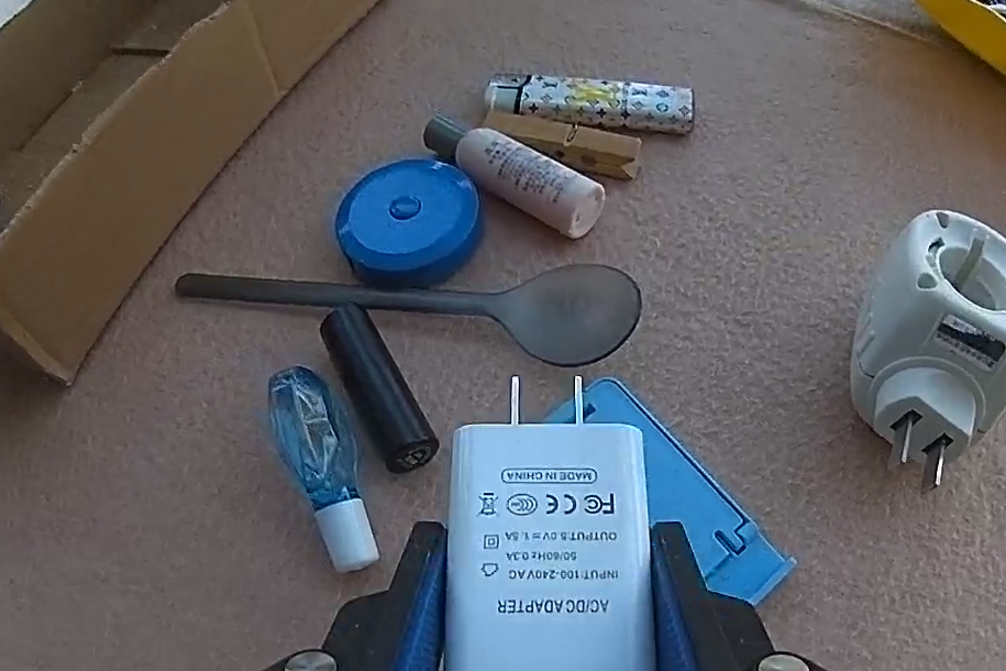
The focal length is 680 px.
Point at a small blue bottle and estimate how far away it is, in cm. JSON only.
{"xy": [312, 433], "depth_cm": 16.6}
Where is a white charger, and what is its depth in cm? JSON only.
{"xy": [551, 527], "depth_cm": 11.1}
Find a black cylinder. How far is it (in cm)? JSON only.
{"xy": [391, 418], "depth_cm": 17.9}
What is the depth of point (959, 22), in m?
0.245
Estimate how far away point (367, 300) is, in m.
0.210
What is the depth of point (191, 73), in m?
0.202
